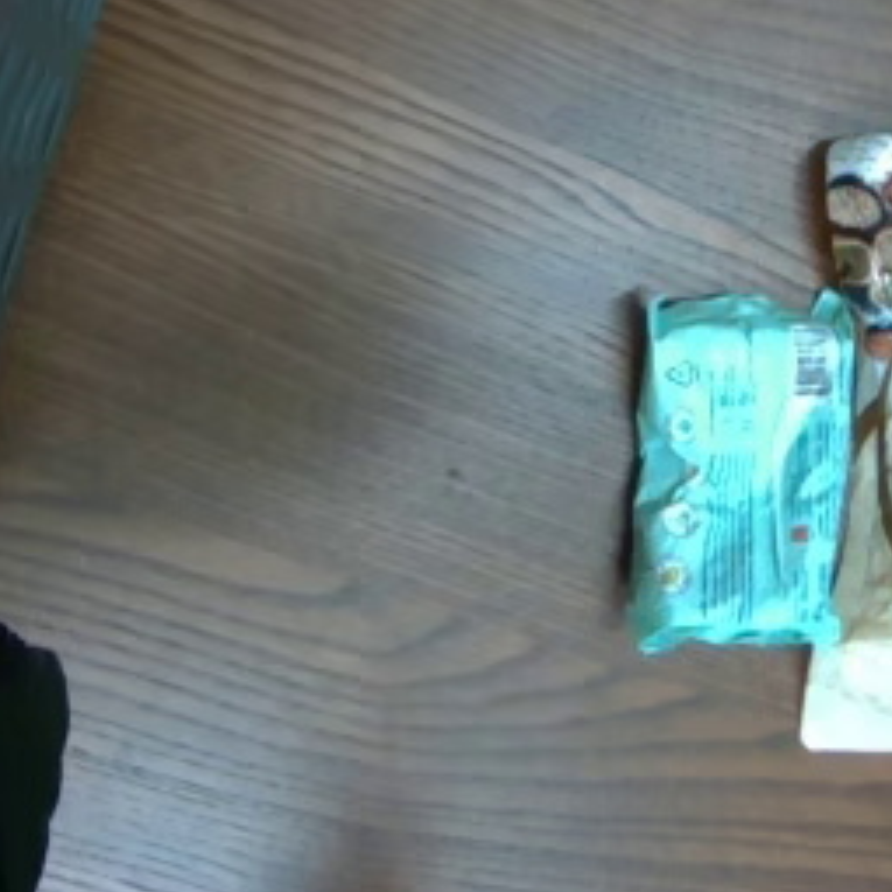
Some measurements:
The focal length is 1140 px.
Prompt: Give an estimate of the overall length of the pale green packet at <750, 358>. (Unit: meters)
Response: 0.114 meters

